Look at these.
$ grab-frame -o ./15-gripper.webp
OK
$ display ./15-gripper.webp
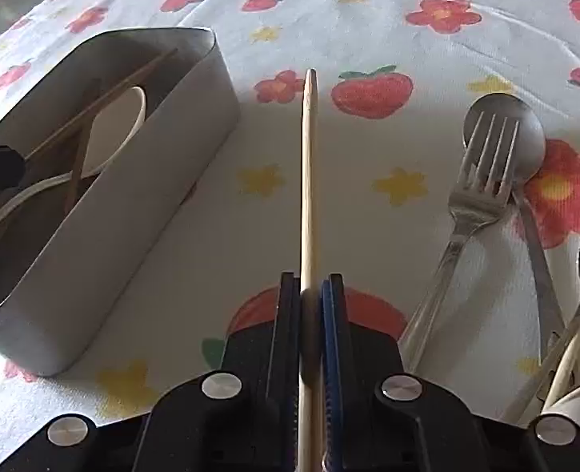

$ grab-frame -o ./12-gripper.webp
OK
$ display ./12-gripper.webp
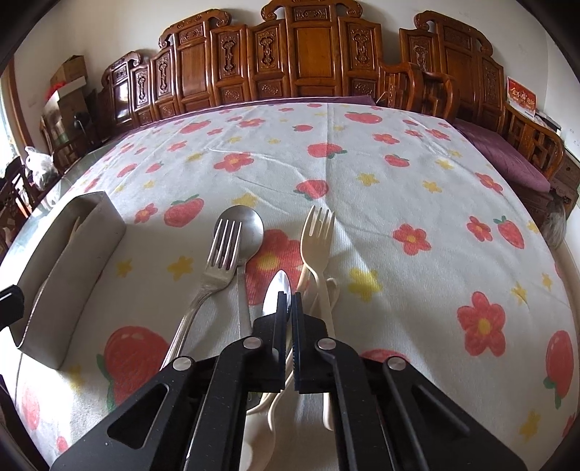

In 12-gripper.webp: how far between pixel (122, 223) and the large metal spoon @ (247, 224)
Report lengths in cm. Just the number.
16.5

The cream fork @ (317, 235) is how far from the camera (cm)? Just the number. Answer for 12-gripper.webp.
16.5

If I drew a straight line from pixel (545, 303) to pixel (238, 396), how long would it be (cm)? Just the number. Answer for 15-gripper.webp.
14.5

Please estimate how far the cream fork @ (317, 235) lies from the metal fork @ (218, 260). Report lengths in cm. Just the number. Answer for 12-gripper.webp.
8.0

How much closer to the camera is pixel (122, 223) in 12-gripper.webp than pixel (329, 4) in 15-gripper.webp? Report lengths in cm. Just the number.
15.8

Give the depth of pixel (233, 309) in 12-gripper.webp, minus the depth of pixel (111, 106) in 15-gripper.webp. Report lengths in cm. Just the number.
-14.5

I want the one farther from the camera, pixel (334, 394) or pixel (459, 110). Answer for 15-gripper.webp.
pixel (459, 110)

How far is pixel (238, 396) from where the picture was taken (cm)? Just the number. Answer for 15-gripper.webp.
8.0

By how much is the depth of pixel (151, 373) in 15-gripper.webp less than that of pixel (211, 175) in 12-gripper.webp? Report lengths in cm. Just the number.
6.8

